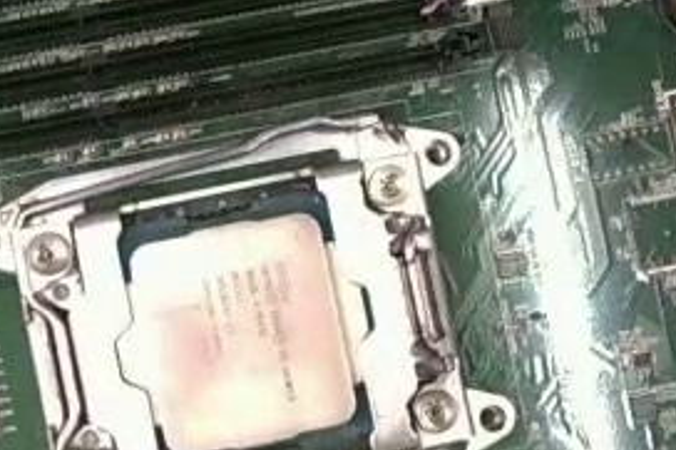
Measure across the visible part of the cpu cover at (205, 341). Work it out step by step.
Actual size ≈ 8.3 cm
Edge pixels: (39, 378), (444, 288)
Apparent size = √((444 − 39)² + (378 − 288)²) = 415 px
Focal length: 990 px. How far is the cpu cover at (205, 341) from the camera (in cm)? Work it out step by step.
Distance = focal length × actual size / apparent size = 990 × 8.3 / 415 = 19.8 cm
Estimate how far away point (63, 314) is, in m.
0.20
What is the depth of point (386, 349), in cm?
19.6
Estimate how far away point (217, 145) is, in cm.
20.1
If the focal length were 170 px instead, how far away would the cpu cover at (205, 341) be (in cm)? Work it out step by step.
Distance = focal length × actual size / apparent size = 170 × 8.3 / 415 = 3.4 cm
